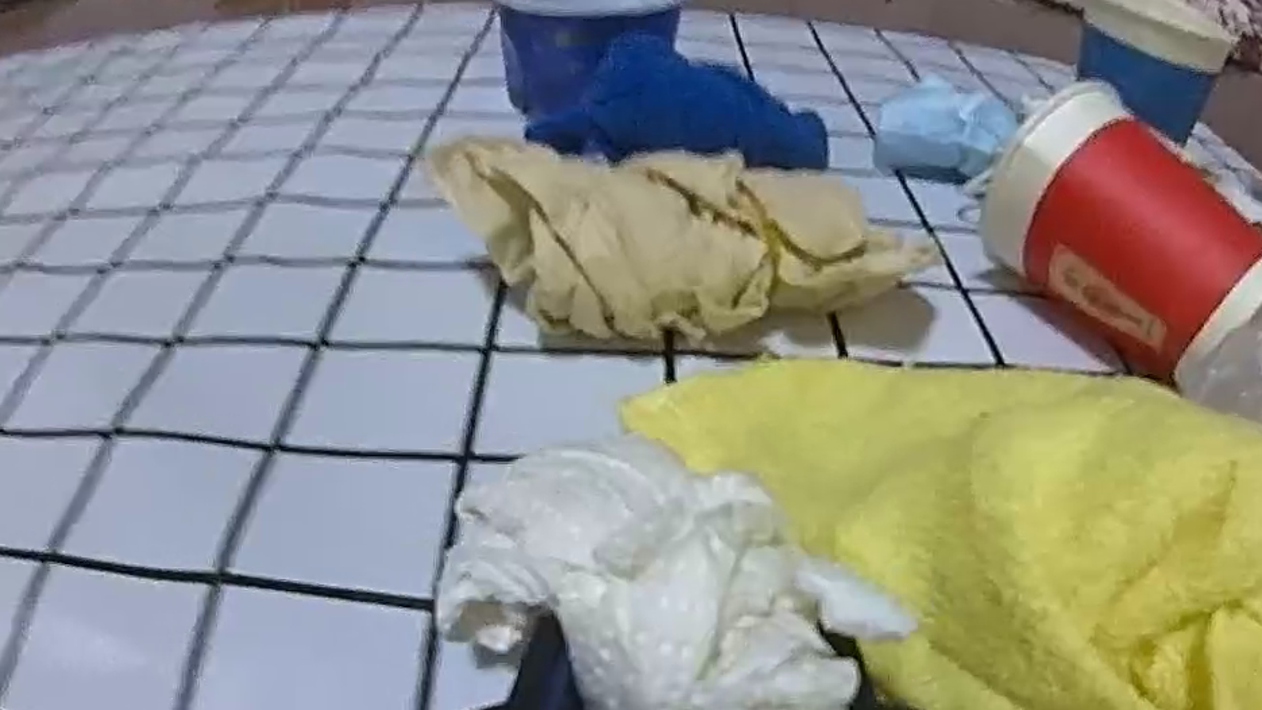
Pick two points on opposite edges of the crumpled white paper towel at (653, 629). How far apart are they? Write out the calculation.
Physical size ≈ 4.1 cm
Edges: (587, 706), (771, 496)
Size in the image = sqrt((771 - 587)^2 + (706 - 496)^2) = 279 px
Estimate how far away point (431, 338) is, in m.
0.20
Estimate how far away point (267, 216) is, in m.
0.24
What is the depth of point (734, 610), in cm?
10.8
